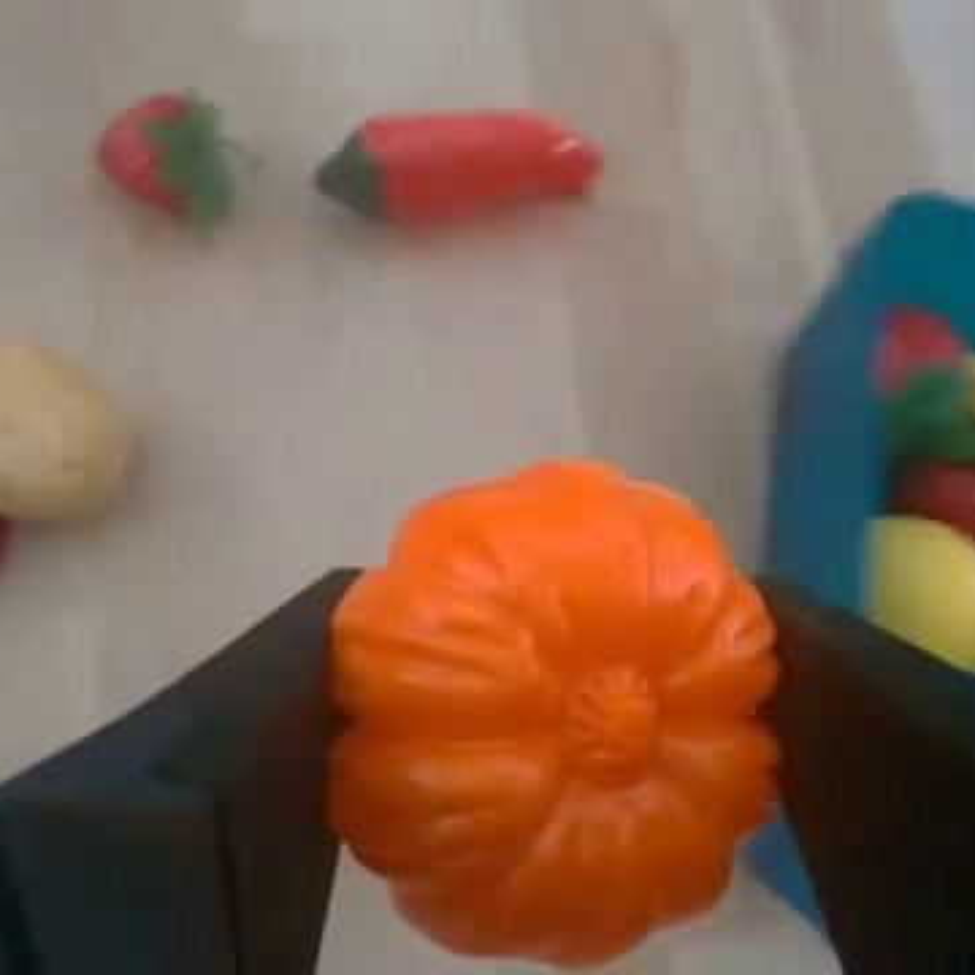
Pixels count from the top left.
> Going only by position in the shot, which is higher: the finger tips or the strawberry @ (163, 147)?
the strawberry @ (163, 147)
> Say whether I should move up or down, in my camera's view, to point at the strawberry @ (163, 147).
up
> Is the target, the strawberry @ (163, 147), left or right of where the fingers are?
left
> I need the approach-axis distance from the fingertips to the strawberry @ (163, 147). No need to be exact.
163 millimetres
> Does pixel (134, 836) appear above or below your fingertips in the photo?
below
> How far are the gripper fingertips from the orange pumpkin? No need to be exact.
28 millimetres
